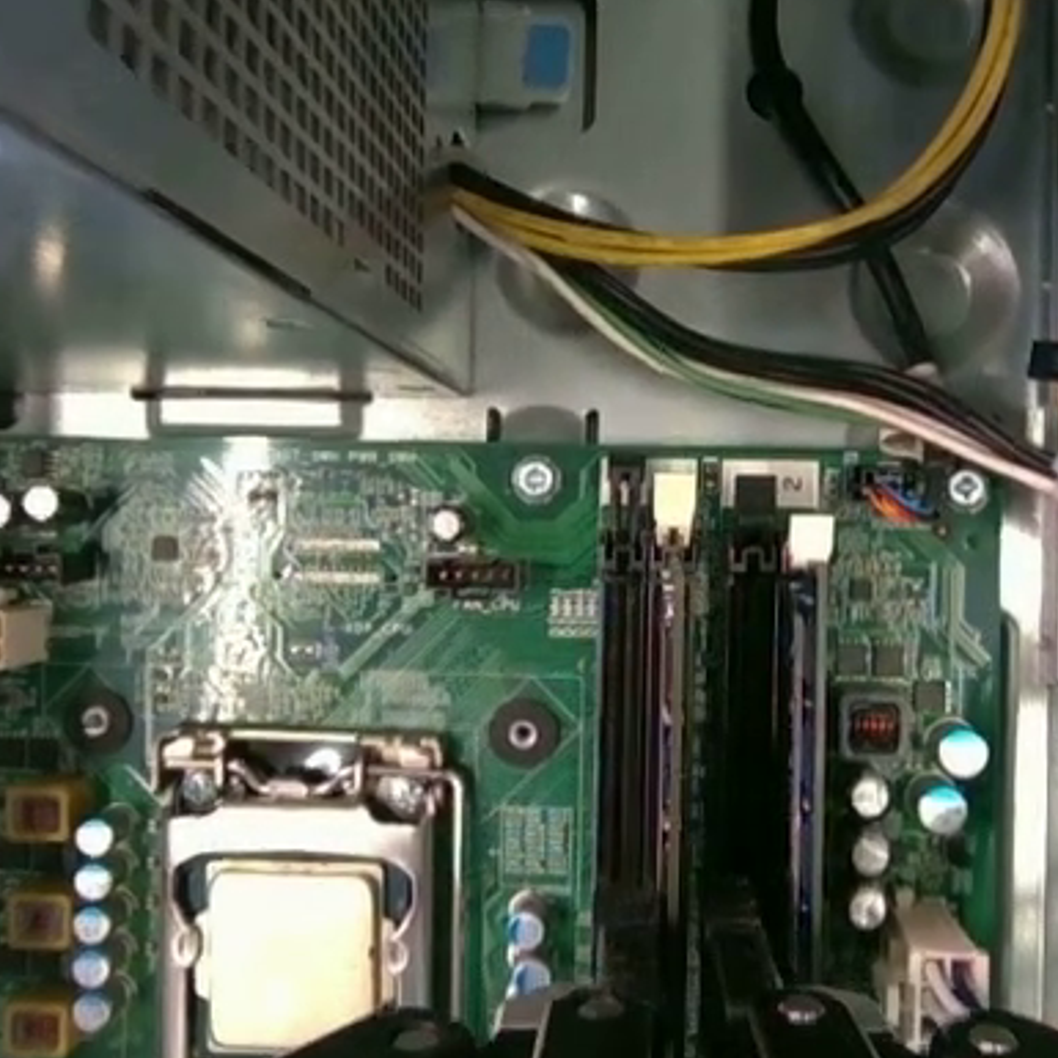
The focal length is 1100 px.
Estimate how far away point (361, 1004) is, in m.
0.18
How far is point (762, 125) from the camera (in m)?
0.20
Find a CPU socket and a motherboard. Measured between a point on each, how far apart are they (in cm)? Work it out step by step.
CPU socket: at (317, 845), depth ≈ 18.1 cm
Motherboard: at (169, 757), depth ≈ 18.4 cm
Difference in the image plane ≈ 3.0 cm
Depth difference = 18.4 − 18.1 = 0.3 cm
Straight-line distance = √(difference in the image plane² + depth difference²) = √(3.0² + 0.3²) = 3.0 cm
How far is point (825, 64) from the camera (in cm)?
19.5
